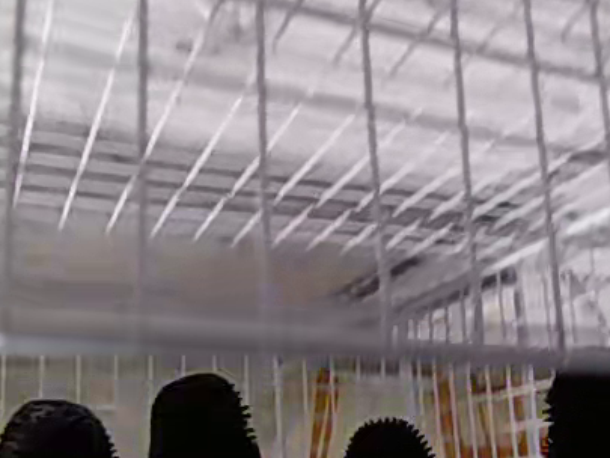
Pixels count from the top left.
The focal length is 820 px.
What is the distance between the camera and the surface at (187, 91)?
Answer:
Looks like 23.7 cm.
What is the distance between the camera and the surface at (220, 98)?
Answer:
Looks like 24.1 cm.
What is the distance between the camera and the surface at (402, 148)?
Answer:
Looks like 27.8 cm.
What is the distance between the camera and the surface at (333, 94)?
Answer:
Looks like 23.9 cm.
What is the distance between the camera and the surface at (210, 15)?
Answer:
Looks like 20.4 cm.
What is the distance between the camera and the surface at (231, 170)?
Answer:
Looks like 28.8 cm.
